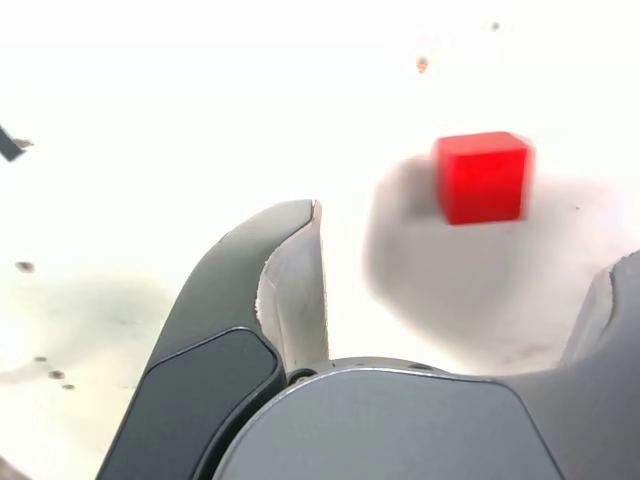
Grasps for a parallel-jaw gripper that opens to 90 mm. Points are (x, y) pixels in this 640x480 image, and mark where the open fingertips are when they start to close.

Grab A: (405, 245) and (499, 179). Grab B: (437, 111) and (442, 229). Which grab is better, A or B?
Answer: B

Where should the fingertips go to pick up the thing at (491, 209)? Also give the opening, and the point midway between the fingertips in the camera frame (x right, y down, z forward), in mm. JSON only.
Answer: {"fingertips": [[414, 171], [532, 170]], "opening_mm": 66, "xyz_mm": [90, -40, 225]}

